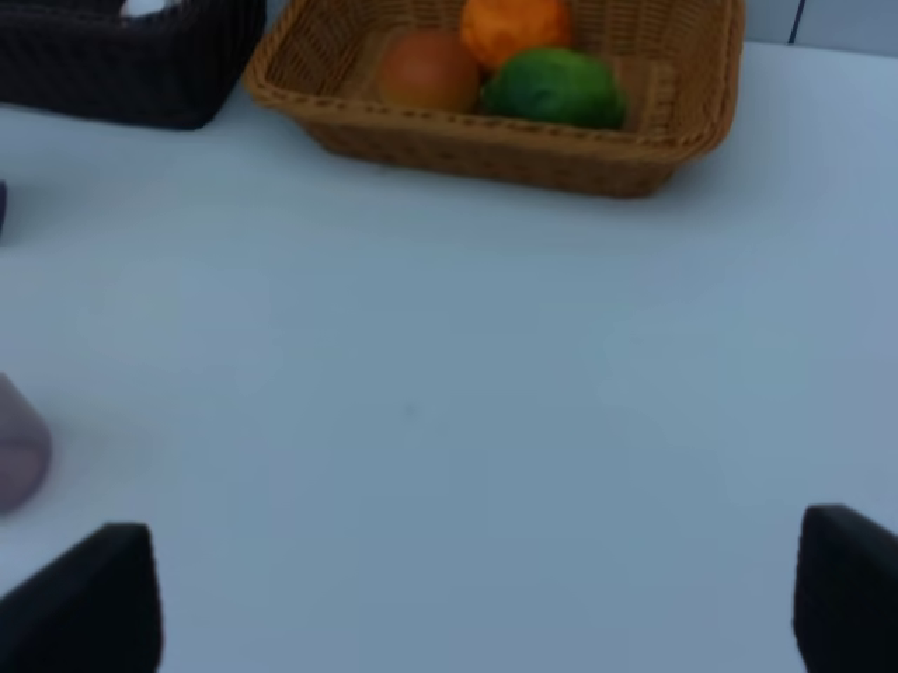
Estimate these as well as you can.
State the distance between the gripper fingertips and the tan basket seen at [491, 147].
Looks like 423 mm.
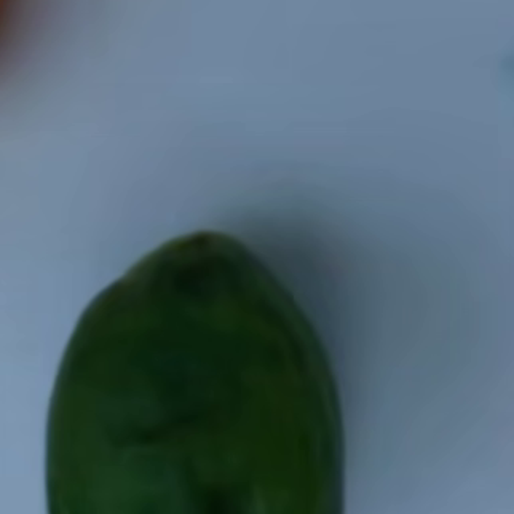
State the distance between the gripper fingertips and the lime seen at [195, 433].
Looks like 58 mm.
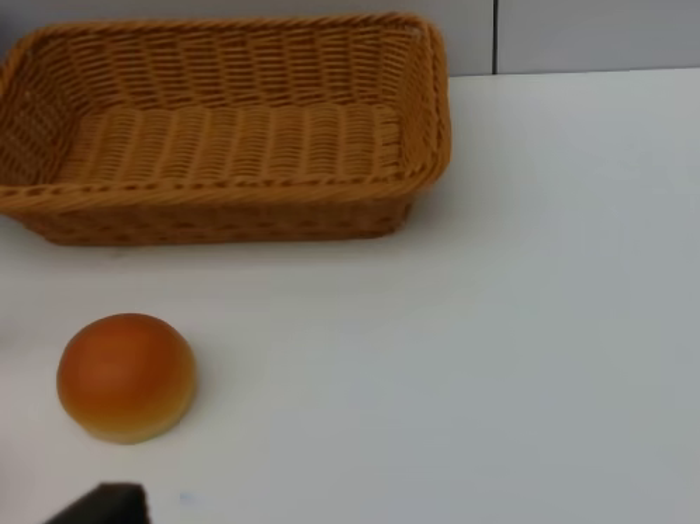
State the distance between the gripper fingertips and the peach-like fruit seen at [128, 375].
Looks like 345 mm.
